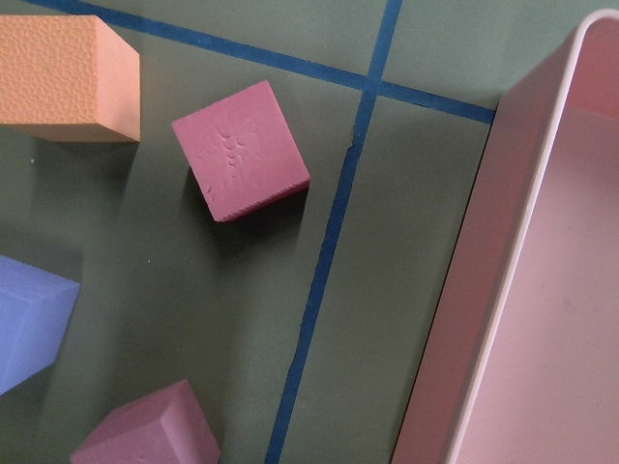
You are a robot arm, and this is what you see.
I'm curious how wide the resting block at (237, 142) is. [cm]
5.6 centimeters.

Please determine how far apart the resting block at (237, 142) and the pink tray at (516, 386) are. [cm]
24.7 centimeters.

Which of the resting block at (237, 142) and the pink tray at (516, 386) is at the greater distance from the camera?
The pink tray.

